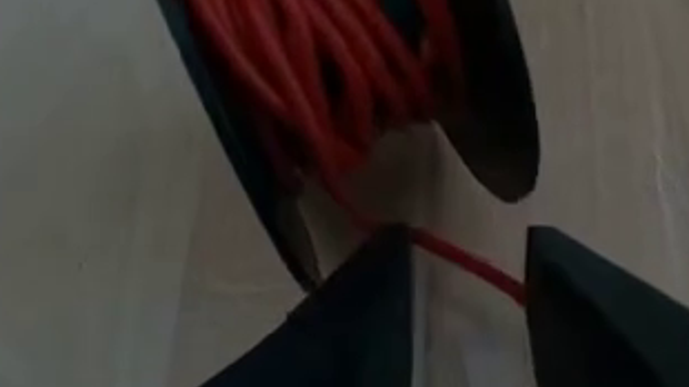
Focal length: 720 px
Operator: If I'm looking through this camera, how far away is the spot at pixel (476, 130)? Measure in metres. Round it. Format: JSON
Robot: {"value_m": 0.10}
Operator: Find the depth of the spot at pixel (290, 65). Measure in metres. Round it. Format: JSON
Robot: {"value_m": 0.09}
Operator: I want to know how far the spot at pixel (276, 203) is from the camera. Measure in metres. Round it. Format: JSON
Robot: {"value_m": 0.09}
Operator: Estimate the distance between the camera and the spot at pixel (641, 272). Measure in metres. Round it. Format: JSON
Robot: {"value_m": 0.11}
